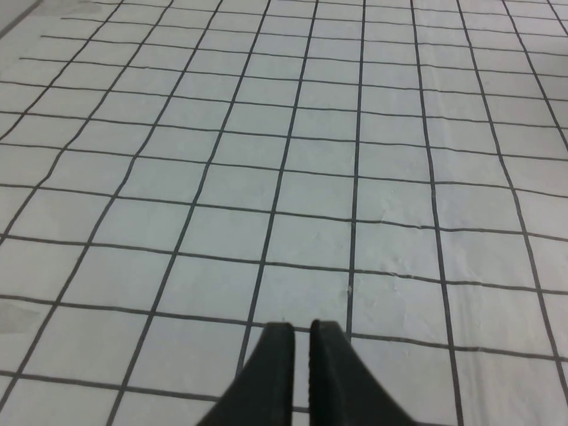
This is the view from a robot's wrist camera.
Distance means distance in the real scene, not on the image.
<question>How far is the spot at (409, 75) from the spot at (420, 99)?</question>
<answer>3.8 centimeters</answer>
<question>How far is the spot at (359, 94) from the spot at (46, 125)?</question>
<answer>23.4 centimeters</answer>
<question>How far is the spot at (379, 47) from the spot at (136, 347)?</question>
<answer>35.0 centimeters</answer>
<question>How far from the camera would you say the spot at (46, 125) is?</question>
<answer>38.1 centimeters</answer>
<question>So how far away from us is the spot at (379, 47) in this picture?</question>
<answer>48.3 centimeters</answer>
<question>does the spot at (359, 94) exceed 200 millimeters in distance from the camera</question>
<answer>yes</answer>
